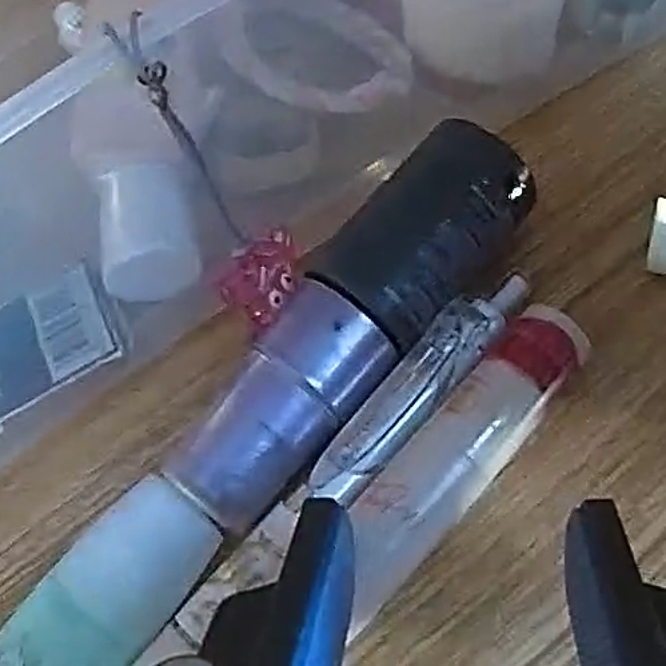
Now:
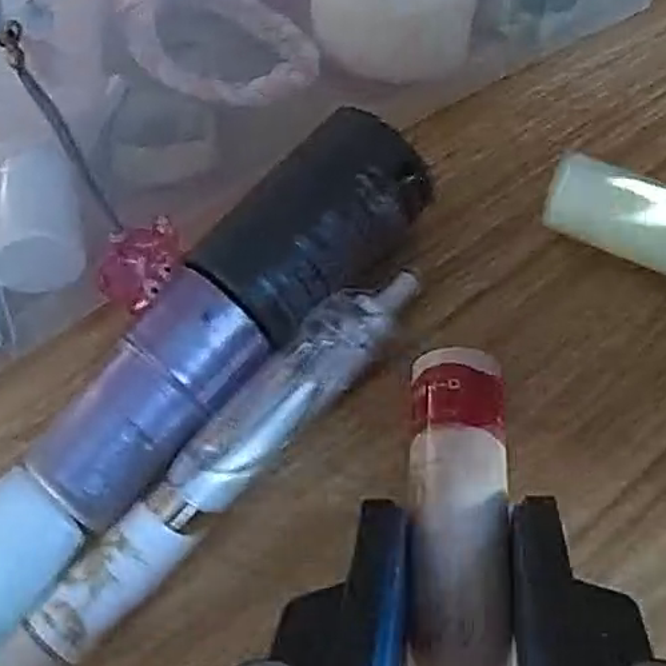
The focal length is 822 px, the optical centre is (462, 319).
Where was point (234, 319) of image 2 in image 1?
[362, 327]
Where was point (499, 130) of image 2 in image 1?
[586, 130]
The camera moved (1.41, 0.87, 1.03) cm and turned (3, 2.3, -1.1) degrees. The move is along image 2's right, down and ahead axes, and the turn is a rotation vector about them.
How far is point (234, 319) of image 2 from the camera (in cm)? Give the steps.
Same point in image 1: (362, 327)
Lens distortion: small
With the camera's turn undone = (362, 327) rotated by (-3, -2.3, 1.1) degrees = (328, 368)
Disparity in x = 328 - 234 = 94 px
Pixels from centre = 328 - 462 = -134 px
Depth = (focal length × move right - pixels from centre × move ahead) / disparity = (822 × 1.41 - (-134) × 1.03) / 94 = (1159.02 - (-138.02)) / 94 = 1297.04 / 94 = 13.8 cm
